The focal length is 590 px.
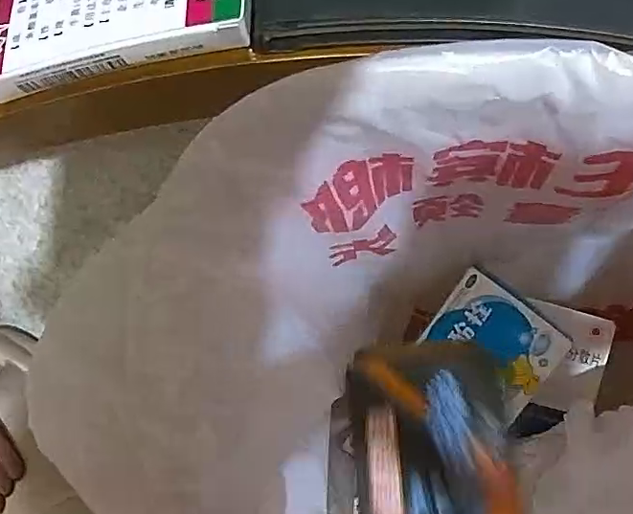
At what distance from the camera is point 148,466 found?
110 millimetres

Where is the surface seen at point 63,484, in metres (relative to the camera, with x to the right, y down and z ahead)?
(-0.132, 0.102, 0.261)

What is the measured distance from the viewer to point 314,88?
0.364 feet

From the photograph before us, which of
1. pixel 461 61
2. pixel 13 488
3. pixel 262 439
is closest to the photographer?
pixel 461 61

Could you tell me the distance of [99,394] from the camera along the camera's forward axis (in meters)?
0.109

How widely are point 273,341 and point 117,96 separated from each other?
0.304 feet

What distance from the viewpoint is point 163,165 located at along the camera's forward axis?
0.337 meters

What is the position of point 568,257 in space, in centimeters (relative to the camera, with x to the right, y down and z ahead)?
(10.6, -0.3, 23.5)

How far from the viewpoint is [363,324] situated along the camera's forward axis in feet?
0.764

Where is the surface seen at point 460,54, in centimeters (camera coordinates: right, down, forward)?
(2.6, -4.1, 10.9)

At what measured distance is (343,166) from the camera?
0.468 feet

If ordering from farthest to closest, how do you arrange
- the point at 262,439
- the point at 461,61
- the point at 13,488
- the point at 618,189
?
the point at 13,488 > the point at 618,189 > the point at 262,439 > the point at 461,61

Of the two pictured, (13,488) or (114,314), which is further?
(13,488)

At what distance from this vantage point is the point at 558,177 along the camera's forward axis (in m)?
0.156

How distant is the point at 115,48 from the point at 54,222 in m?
0.222

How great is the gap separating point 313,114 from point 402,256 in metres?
0.106

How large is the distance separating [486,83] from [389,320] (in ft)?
0.484

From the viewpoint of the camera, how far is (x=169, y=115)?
0.194 metres

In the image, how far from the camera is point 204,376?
4.69 inches

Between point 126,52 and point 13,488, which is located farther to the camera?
point 13,488

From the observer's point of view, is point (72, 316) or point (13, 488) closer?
point (72, 316)

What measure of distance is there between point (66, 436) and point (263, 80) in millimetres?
112

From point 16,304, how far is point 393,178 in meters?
0.281
